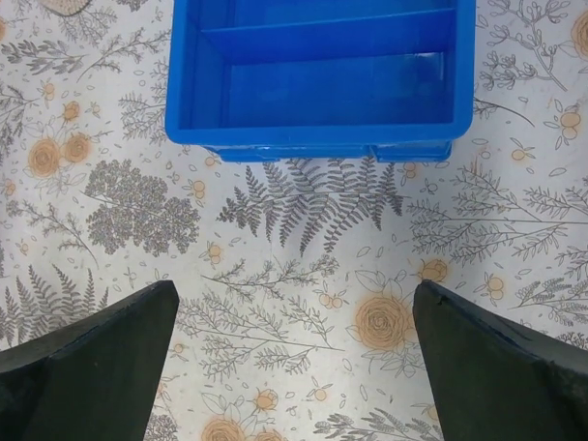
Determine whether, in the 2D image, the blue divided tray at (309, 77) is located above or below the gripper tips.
above
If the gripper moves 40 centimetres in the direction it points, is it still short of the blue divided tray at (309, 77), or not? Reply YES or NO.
NO
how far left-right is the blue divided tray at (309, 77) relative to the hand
right: 0.5 inches
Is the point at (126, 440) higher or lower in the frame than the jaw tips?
lower
